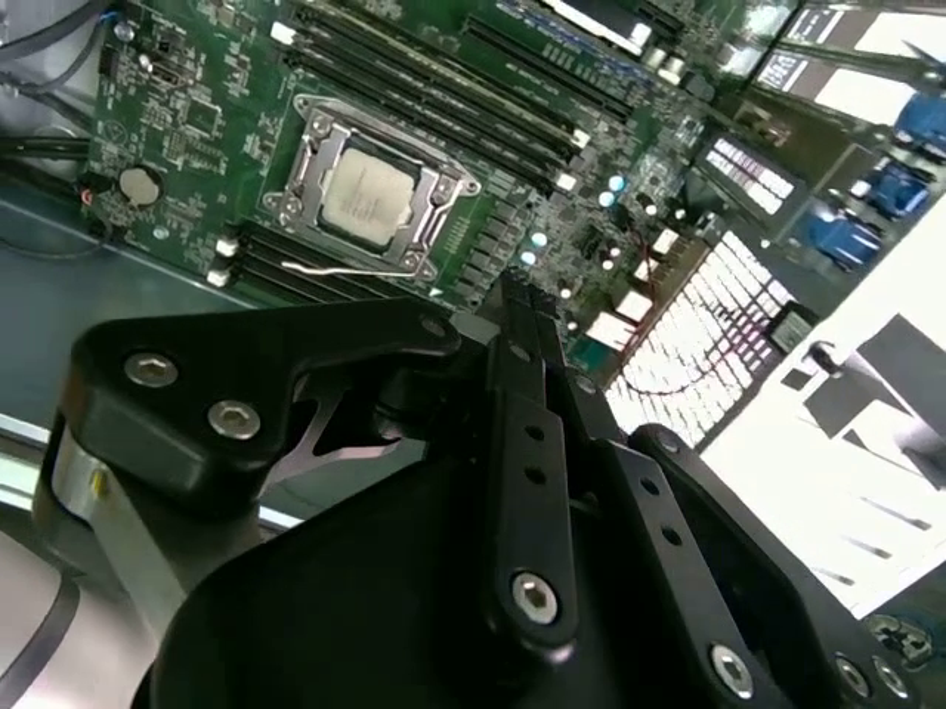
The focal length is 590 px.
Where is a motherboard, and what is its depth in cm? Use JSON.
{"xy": [297, 151], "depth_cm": 30.1}
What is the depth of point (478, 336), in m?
0.129
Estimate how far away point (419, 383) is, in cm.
10.7
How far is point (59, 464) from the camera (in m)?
0.075
